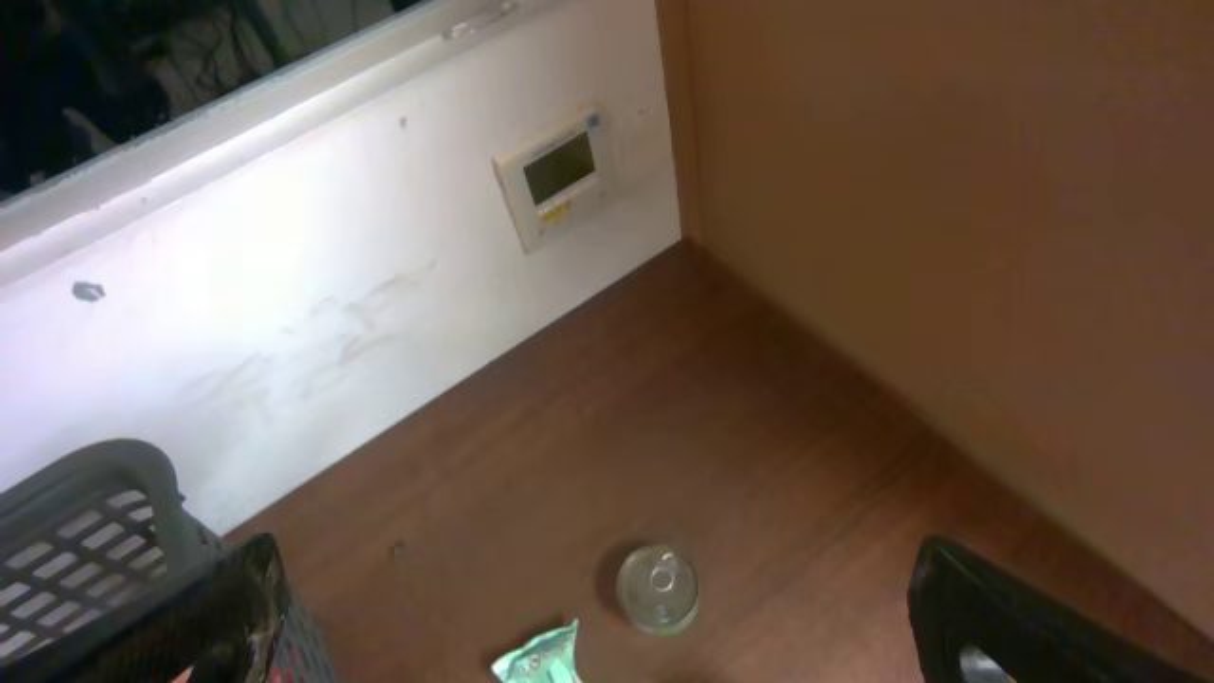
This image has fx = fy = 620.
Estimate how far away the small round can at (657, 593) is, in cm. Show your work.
Actual size ≈ 7.6 cm
Opposite edges: (657, 545), (657, 634)
Size in pixels = 634 − 545 = 89 px
Distance = focal length × actual size ÷ size in pixels = 620 × 7.6 ÷ 89 = 52.9 cm
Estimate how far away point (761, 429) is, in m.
0.675
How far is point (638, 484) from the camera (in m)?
0.660
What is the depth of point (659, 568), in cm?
57.0
